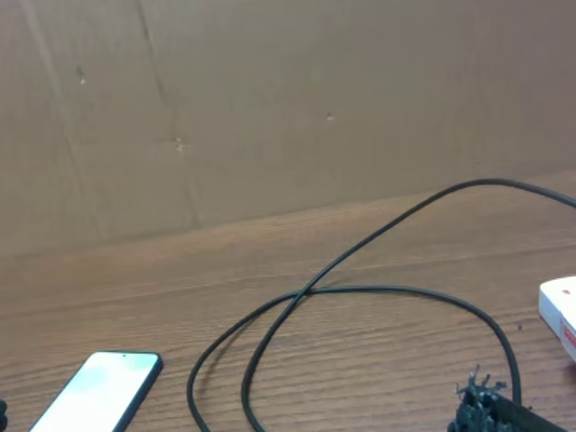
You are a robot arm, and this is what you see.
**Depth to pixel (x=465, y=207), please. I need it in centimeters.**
About 57 centimeters

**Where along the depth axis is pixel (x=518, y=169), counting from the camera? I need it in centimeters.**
About 61 centimeters

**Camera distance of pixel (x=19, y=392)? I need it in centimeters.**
About 39 centimeters

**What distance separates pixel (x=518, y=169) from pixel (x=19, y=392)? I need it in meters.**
About 0.59 meters

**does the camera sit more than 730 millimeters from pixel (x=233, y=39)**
Nope

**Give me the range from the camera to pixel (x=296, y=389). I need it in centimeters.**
About 35 centimeters

